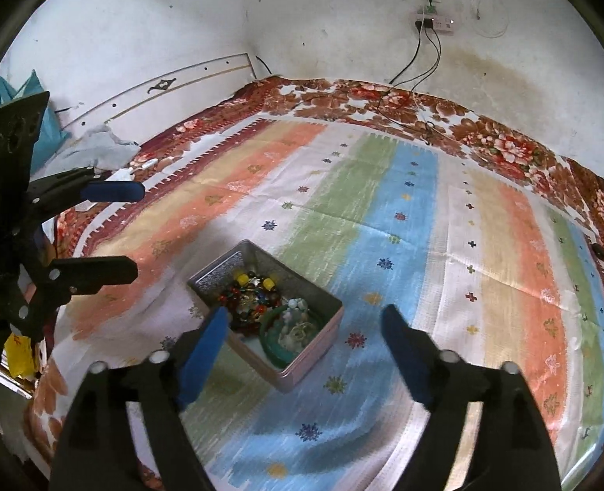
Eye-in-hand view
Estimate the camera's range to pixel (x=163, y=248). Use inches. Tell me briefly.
The distance from the camera to pixel (x=163, y=248) is 13.5 inches.
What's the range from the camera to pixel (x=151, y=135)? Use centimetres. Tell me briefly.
The depth of pixel (x=151, y=135) is 76.0 centimetres.
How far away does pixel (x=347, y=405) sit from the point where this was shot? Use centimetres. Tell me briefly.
The z-distance from the camera to pixel (x=347, y=405) is 19.4 centimetres.
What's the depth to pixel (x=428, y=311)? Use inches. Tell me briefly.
Along the camera's viewing axis, pixel (x=428, y=311) is 10.4 inches out.
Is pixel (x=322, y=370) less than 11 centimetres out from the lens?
nope
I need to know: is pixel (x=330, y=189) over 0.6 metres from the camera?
nope
